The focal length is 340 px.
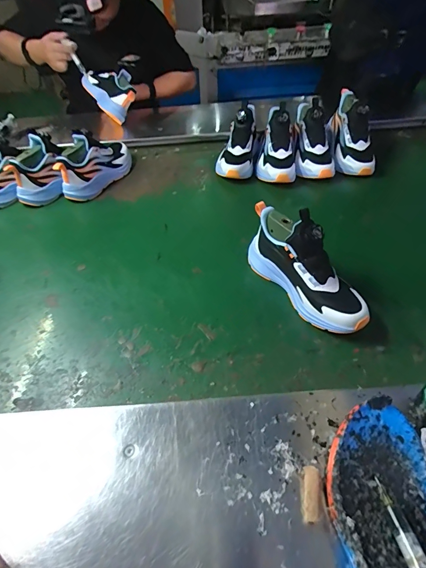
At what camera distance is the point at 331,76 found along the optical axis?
3.808 feet

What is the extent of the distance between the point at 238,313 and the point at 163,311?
12.6 centimetres

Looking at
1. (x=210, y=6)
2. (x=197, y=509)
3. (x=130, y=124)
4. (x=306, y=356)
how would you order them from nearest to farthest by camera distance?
1. (x=197, y=509)
2. (x=306, y=356)
3. (x=130, y=124)
4. (x=210, y=6)

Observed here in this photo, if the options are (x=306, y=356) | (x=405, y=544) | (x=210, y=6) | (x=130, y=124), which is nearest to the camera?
(x=405, y=544)

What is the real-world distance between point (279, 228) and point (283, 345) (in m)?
0.199

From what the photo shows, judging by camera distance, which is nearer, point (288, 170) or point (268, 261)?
point (268, 261)

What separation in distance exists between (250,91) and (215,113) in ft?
0.689

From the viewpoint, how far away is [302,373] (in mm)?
476

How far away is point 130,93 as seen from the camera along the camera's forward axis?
94.5cm

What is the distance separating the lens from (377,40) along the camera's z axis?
3.441 feet

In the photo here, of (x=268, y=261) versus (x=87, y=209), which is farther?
(x=87, y=209)

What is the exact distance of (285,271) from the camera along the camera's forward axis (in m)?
0.557

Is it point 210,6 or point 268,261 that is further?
point 210,6

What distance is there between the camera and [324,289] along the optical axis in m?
0.513

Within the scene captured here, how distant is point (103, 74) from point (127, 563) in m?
1.166

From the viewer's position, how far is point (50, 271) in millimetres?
634

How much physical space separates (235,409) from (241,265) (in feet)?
0.995

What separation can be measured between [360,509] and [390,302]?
0.351 m

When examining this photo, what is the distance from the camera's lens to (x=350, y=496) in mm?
331

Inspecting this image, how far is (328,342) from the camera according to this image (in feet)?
1.684

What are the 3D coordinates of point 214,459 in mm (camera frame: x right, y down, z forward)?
(1, 200, 376)

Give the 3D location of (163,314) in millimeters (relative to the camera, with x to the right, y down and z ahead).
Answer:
(-83, 51, 558)

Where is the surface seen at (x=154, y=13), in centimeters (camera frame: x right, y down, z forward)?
(-18.1, -83.9, 105.9)
